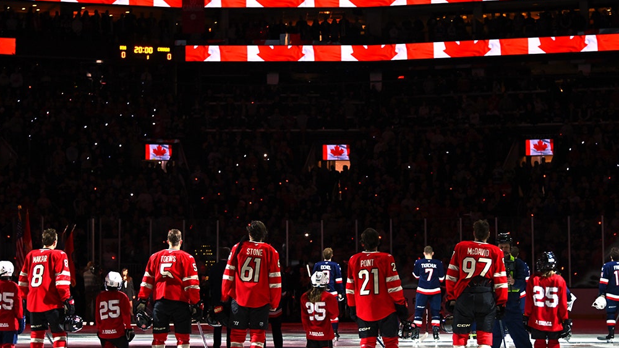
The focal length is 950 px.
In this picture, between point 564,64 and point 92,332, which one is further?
point 564,64

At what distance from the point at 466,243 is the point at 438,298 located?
9.67 m

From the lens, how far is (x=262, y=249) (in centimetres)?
1257

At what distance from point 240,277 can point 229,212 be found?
1966 cm

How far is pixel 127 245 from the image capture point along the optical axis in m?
28.0

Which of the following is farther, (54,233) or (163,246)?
(163,246)

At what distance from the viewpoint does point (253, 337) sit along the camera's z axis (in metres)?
12.4

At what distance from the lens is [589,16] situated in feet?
131

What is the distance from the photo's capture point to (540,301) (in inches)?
465

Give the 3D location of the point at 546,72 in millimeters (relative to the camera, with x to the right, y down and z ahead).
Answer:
(10302, -4410, 41308)

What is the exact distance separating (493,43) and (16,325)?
29617mm

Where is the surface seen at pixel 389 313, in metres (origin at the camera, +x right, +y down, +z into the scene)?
(1.00, 1.75, 11.89)

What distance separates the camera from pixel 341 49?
1591 inches

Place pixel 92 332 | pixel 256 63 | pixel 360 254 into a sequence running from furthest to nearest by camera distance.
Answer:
pixel 256 63 → pixel 92 332 → pixel 360 254

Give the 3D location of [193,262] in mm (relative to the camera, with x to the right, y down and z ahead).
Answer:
(-1553, 1181, 12637)

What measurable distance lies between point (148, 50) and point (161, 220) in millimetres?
14442

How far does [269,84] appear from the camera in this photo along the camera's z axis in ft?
133

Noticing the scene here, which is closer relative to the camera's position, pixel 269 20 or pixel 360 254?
pixel 360 254

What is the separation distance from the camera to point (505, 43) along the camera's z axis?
1538 inches

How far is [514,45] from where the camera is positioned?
3898cm

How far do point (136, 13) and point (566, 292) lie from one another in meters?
34.5

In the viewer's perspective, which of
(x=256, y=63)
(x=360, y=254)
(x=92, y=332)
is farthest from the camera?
(x=256, y=63)

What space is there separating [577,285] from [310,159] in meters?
14.2
